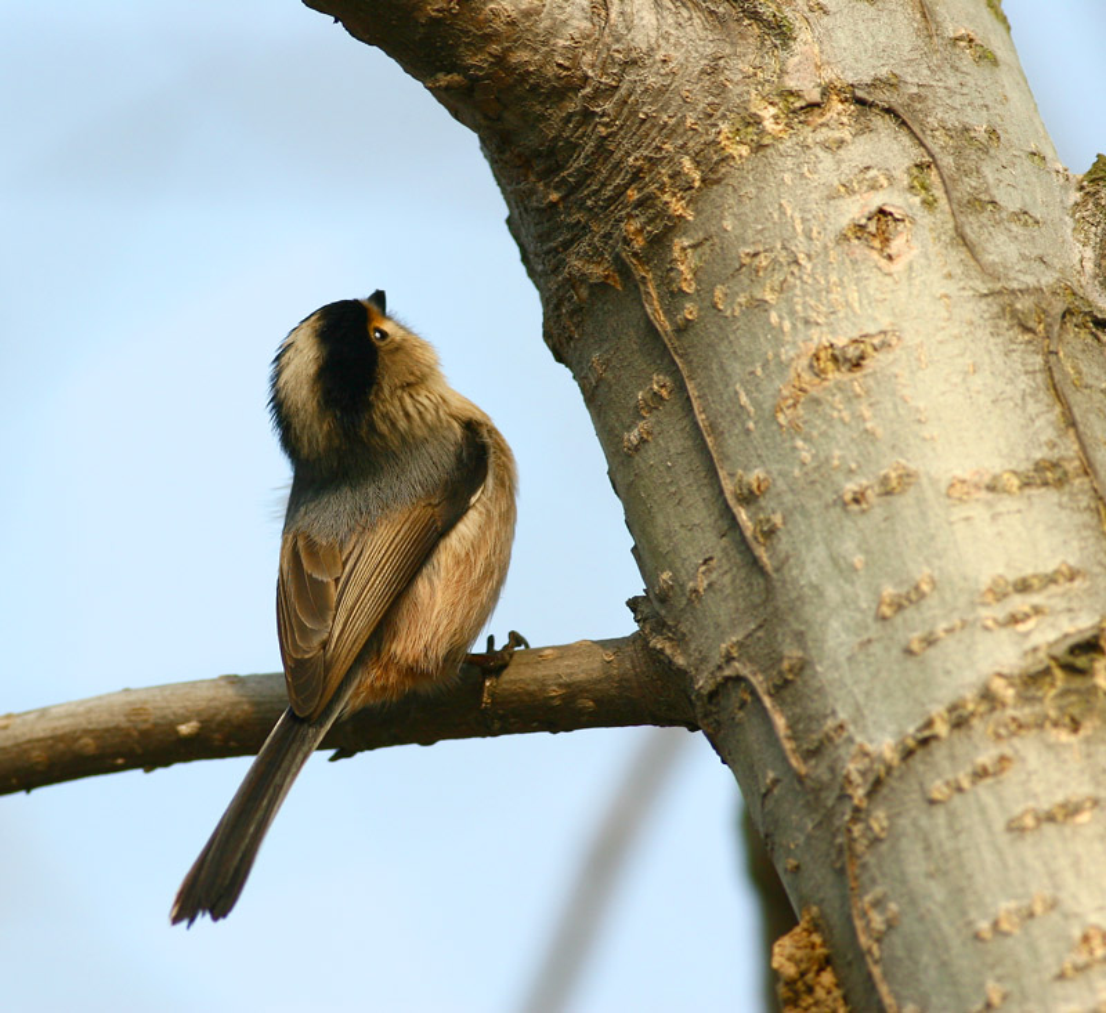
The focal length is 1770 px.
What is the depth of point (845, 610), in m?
0.171
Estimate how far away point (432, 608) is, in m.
0.272
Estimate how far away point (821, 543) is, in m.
0.173
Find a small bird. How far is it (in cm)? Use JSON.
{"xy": [364, 550], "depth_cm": 27.7}
